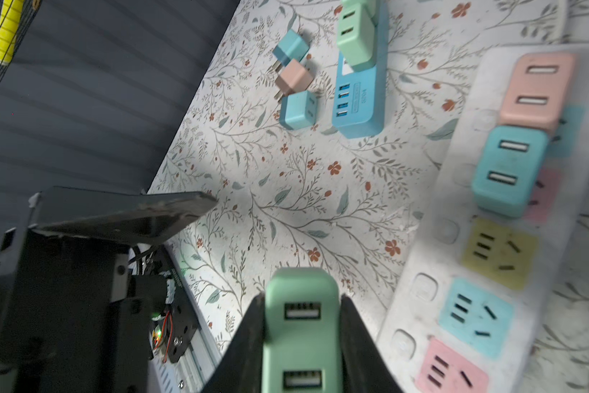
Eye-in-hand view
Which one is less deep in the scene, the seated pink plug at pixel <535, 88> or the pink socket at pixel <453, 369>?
seated pink plug
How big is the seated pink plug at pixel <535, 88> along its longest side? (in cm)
4.1
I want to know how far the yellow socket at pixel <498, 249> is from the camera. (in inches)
6.3
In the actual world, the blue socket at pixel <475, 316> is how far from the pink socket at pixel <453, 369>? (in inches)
1.4
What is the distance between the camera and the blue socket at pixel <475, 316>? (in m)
0.157
